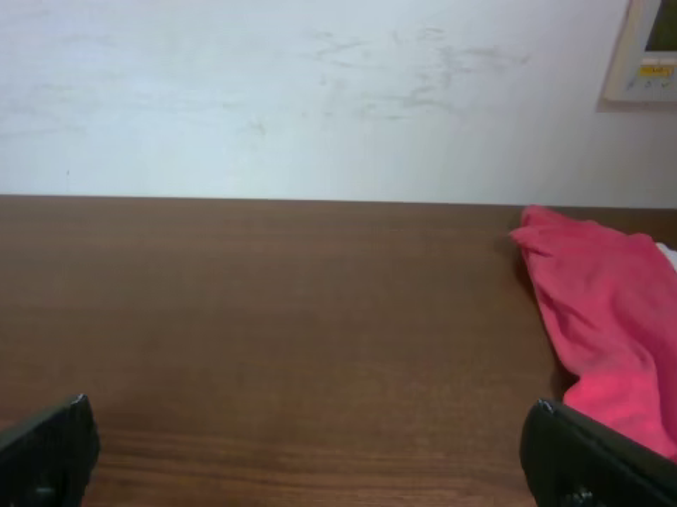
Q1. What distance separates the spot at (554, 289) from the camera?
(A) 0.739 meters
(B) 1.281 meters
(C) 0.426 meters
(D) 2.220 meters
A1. (C)

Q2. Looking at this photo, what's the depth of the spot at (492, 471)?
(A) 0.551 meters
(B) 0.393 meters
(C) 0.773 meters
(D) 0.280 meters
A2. (D)

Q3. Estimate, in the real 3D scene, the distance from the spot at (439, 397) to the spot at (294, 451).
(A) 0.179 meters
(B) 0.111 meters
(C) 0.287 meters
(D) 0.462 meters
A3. (B)

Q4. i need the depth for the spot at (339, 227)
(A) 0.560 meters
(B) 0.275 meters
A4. (A)

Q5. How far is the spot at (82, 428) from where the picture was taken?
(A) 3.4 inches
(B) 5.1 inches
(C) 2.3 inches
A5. (A)

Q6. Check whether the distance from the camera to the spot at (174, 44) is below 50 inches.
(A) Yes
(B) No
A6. (A)

